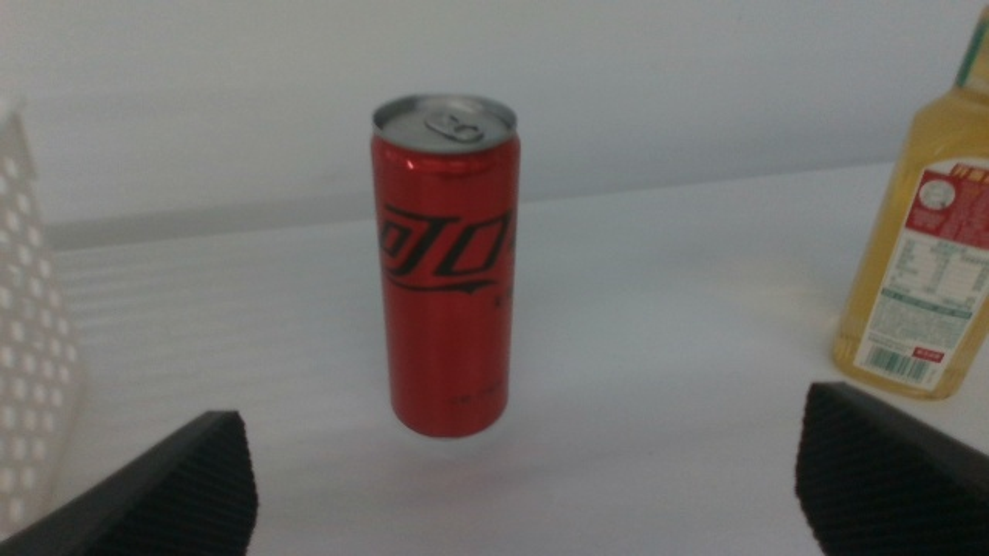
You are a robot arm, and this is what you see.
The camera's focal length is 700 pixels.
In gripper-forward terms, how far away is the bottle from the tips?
The fingertips would draw even with the bottle after a forward move of 19 centimetres.
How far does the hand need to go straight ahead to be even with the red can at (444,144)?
The along-axis distance from the fingertips to the red can works out to 14 centimetres.
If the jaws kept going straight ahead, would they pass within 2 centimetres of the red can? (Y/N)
N
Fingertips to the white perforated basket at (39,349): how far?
The straight-line distance between the gripper tips and the white perforated basket is 25 centimetres.
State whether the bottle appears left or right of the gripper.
In this image, the bottle sits on the gripper's right.
